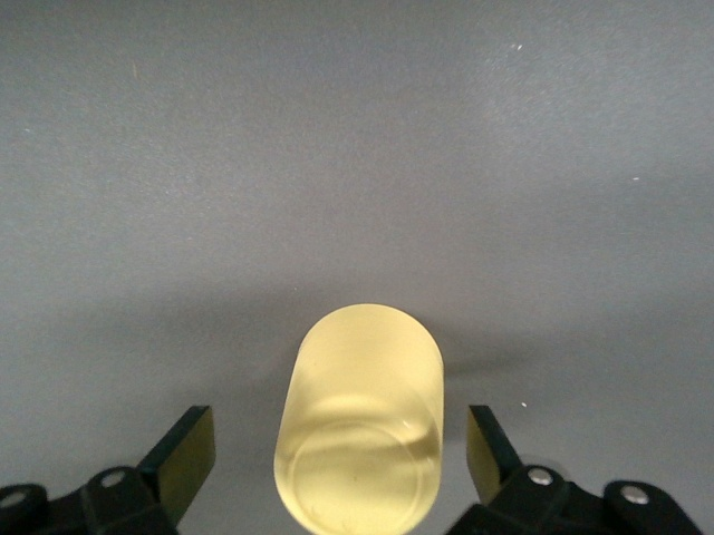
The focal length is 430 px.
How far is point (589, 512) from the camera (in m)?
0.099
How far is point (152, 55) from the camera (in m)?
0.200
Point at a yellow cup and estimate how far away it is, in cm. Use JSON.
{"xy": [358, 450], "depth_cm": 14.0}
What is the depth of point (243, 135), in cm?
20.5
